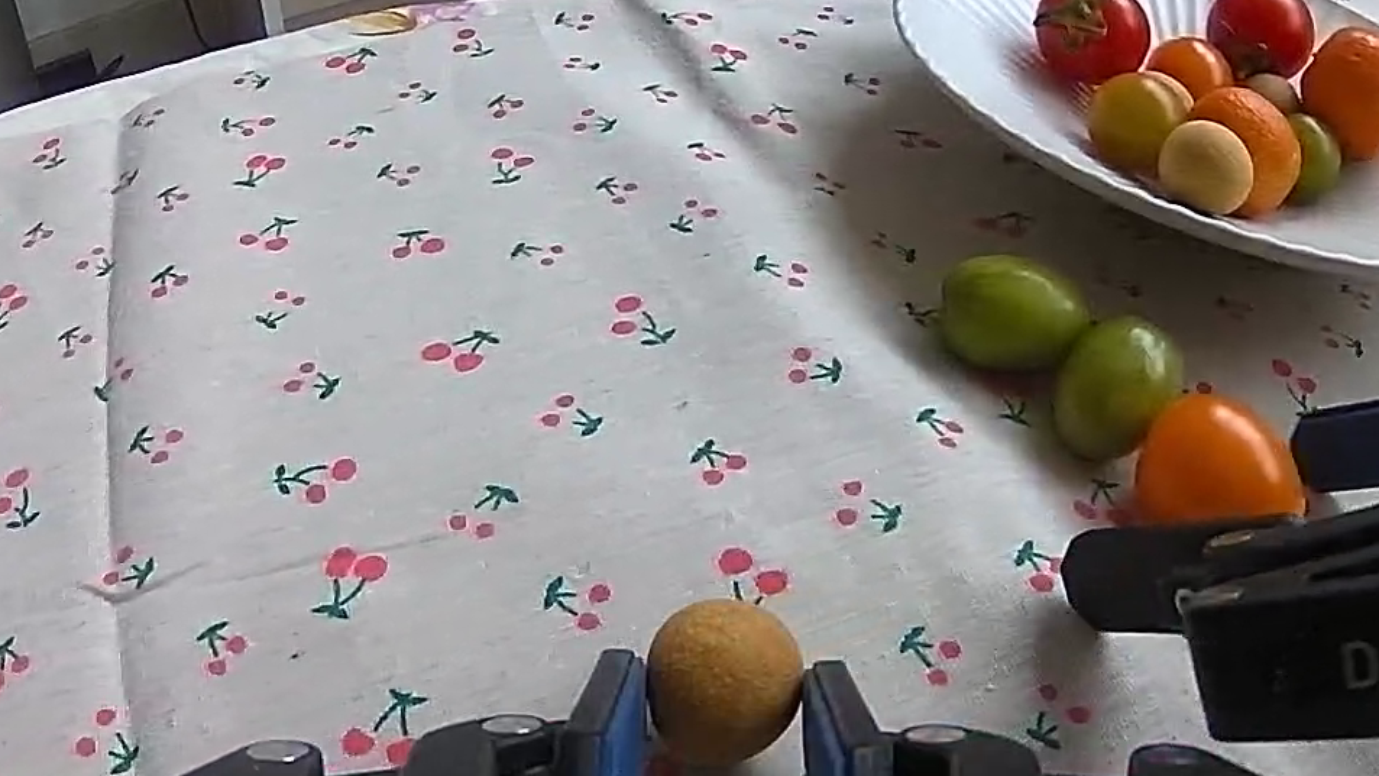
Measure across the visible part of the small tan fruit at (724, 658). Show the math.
Physical size ≈ 2.5 cm
Opposite edges: (722, 598), (730, 767)
Size in the image = √((730 − 722)² + (767 − 598)²) = 169 px
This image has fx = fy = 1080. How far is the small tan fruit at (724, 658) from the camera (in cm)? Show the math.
Depth = focal length × physical size ÷ size in the image = 1080 × 2.5 ÷ 169 = 16.0 cm
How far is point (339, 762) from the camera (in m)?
0.170
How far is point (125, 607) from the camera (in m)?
0.189
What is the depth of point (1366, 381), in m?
0.246
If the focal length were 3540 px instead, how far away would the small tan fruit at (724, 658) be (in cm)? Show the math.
Depth = focal length × physical size ÷ size in the image = 3540 × 2.5 ÷ 169 = 52.4 cm
